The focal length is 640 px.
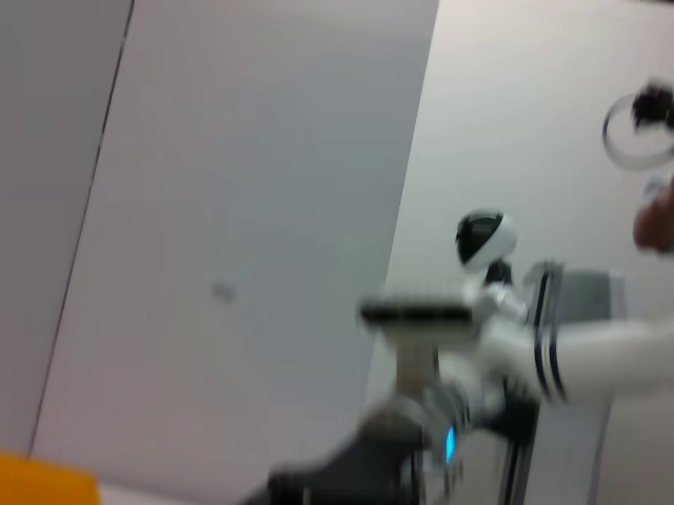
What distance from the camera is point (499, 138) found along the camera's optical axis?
111.81 inches

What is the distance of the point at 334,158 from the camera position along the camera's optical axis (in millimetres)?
849

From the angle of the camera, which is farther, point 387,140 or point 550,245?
point 550,245

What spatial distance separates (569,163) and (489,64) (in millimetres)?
565

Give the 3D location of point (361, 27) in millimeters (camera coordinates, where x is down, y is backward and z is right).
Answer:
(-306, -863, 42)

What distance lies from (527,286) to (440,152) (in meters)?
0.90

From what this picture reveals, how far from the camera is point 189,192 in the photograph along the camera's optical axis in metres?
0.85

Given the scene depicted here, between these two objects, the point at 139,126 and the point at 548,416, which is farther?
the point at 548,416

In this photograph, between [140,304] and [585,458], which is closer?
[140,304]

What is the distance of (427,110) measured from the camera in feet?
9.28

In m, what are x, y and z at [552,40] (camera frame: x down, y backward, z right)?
(-0.969, -2.908, 0.997)

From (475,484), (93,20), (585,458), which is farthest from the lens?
(475,484)

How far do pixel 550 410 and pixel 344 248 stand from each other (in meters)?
1.35

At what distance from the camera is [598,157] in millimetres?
2842

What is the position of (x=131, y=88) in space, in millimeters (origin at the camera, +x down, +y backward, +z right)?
(-222, -858, -264)

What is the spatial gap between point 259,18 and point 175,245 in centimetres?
32.5

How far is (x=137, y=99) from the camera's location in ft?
2.81

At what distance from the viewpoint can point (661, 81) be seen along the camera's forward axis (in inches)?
112.77

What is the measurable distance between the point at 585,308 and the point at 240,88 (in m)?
1.45

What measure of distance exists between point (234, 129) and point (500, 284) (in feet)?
4.51

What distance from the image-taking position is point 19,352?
0.76m

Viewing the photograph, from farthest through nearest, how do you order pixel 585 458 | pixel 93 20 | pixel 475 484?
pixel 475 484 > pixel 585 458 > pixel 93 20

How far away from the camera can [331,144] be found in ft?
2.79
